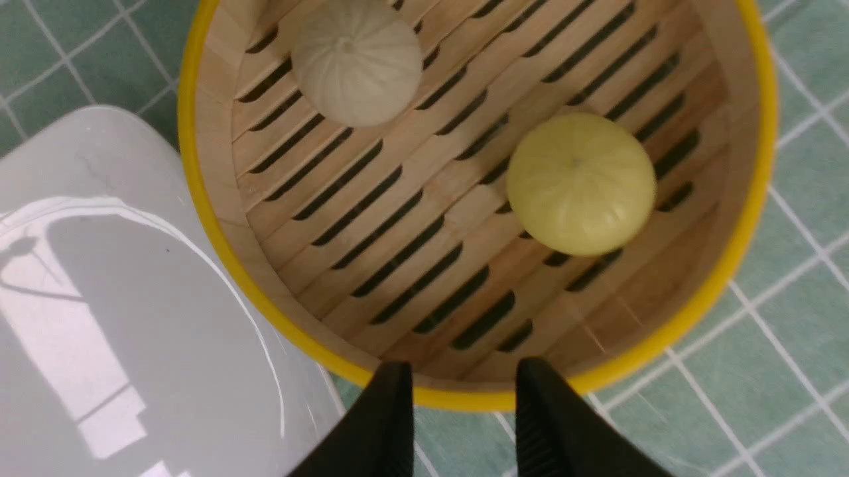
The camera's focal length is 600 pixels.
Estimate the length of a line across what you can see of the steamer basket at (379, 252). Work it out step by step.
True span: about 21.1 cm
Edges: (195, 205), (761, 205)
Span in pixels = 761 - 195 = 566 px
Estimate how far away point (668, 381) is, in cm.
27.8
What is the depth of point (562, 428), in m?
0.088
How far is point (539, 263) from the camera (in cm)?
25.2
